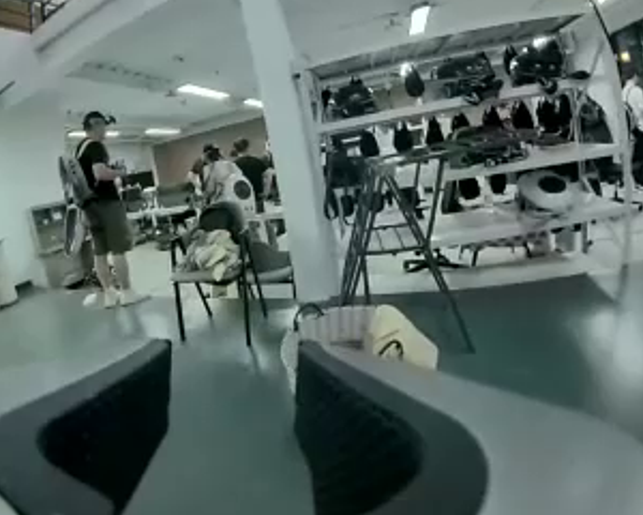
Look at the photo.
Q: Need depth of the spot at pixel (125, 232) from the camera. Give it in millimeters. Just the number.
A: 2452
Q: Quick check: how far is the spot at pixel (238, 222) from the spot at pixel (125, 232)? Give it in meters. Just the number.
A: 1.273
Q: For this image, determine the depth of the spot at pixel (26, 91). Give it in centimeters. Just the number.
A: 229.4
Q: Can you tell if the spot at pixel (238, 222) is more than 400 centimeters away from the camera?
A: Nope.
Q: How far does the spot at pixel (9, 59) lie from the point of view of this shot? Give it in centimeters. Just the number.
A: 171.5
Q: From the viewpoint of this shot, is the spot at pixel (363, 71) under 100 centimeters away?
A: Nope.
